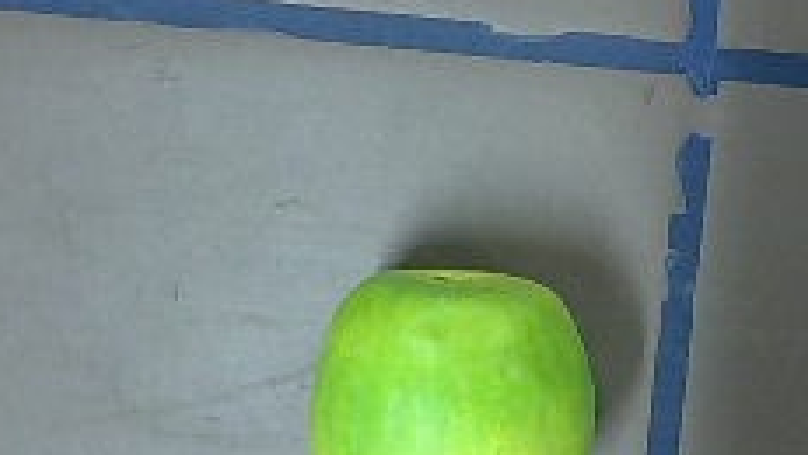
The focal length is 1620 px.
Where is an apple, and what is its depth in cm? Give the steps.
Location: (456, 379)
Edges: (313, 406), (592, 406)
Size in pixels = 592 - 313 = 279 px
Actual size ~ 7.6 cm
Distance = focal length * actual size / size in pixels = 1620 * 7.6 / 279 = 44.1 cm
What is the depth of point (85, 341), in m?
0.494
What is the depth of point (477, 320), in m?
0.439
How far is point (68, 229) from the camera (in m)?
0.490
